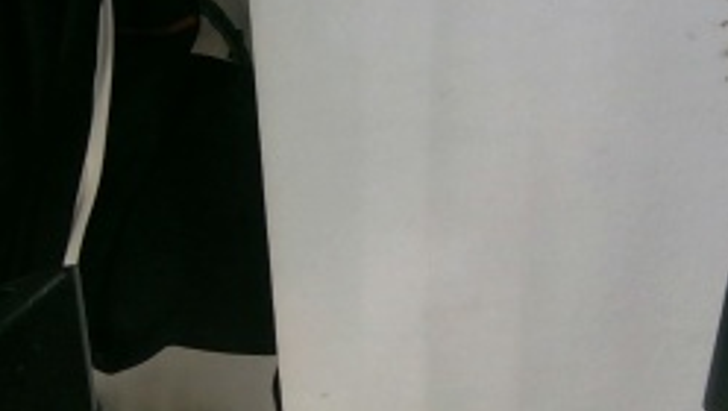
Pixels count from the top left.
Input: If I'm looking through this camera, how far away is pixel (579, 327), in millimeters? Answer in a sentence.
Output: The camera sees pixel (579, 327) at a depth of 261 mm.
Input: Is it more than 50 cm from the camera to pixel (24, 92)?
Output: No
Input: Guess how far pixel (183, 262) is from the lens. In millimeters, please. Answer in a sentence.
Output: From the viewpoint of this photo, pixel (183, 262) is 391 mm away.
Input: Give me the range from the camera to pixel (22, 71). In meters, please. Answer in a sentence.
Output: The camera sees pixel (22, 71) at a depth of 0.330 m.
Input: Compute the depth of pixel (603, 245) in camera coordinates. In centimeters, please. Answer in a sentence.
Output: Pixel (603, 245) appears at a camera distance of 25.8 cm.
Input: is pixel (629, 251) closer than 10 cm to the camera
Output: No
